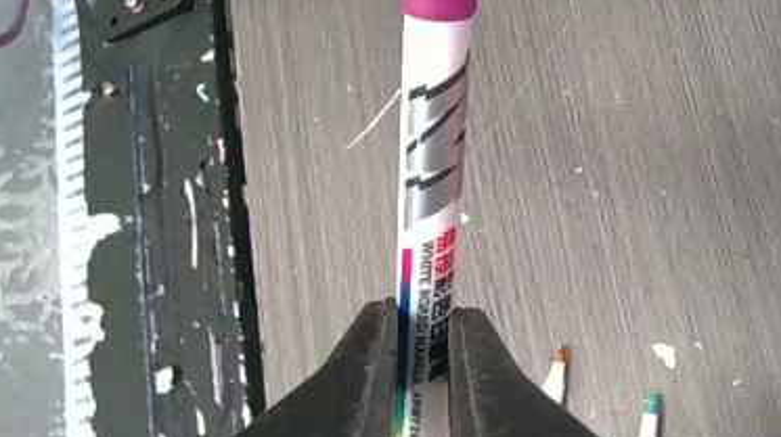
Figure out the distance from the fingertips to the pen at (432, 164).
About 0.037 m straight-line.
